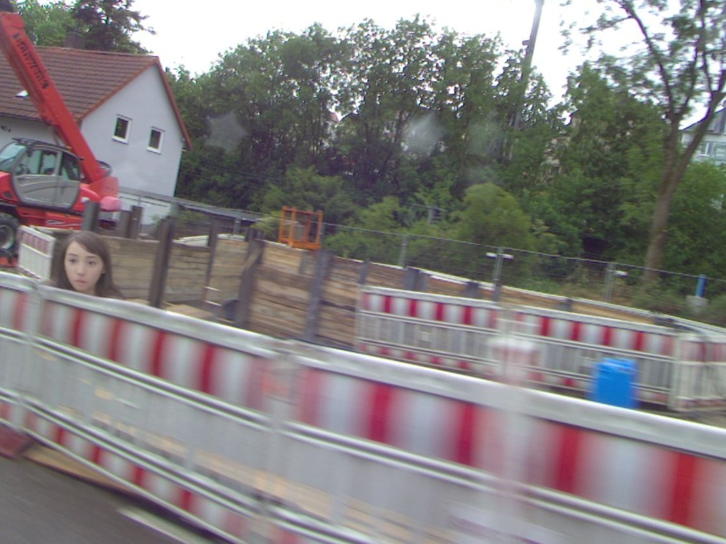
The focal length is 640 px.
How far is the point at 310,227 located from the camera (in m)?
27.1

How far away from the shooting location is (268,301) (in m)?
11.3

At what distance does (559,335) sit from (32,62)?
1533 cm

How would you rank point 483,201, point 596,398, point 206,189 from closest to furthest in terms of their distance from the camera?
point 596,398, point 483,201, point 206,189

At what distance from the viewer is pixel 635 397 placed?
775 cm

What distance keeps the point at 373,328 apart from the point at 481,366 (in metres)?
2.21

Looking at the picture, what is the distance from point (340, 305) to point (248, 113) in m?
49.0

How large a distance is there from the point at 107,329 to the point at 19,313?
938 mm

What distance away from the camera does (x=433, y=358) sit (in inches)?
356

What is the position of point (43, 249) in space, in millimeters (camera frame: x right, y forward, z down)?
(-6078, 12097, -424)

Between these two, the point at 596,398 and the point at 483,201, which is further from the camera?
the point at 483,201

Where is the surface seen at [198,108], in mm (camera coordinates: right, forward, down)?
(-14665, 57012, -14058)

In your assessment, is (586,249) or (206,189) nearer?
(586,249)

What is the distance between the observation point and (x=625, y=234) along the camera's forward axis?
44666 millimetres

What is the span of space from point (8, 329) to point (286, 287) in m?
6.90

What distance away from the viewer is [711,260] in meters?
42.2

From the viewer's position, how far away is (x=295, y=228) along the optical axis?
2435 centimetres

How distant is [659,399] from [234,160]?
48419 millimetres

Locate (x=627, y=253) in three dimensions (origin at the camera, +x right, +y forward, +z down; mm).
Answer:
(17383, 42981, -1218)

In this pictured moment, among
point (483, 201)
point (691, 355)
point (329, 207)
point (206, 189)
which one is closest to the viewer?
point (691, 355)

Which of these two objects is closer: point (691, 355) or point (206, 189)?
point (691, 355)

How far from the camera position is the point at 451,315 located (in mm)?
8933

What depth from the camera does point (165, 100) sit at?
86.7 ft
